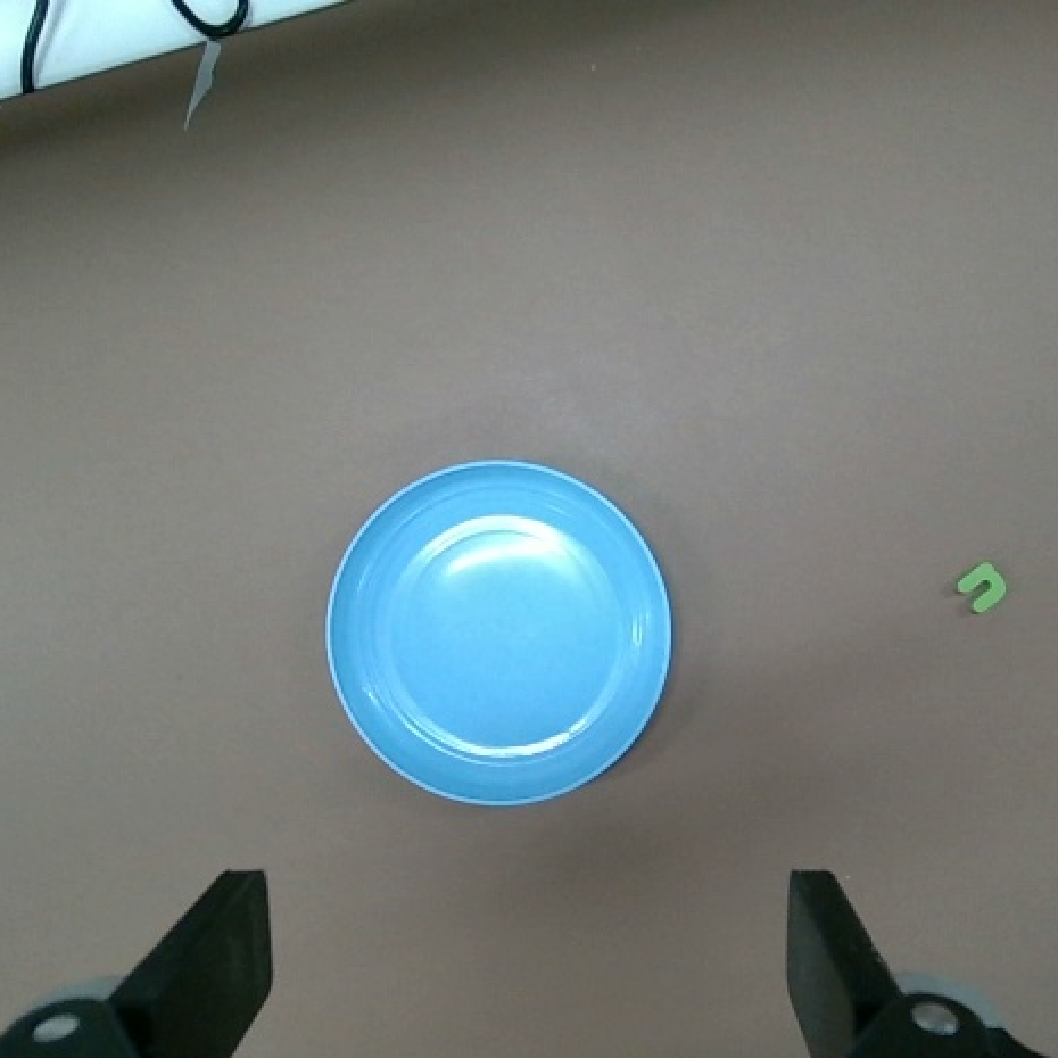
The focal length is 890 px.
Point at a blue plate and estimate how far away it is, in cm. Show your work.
Pixel: (497, 613)
Opposite edges: (328, 633), (670, 633)
Size in pixels = 670 − 328 = 342 px
Actual size ≈ 19.7 cm
Distance = focal length × actual size ÷ size in pixels = 890 × 19.7 ÷ 342 = 51.3 cm
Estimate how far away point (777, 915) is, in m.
0.524
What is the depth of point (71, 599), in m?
0.538
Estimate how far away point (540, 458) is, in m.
0.524
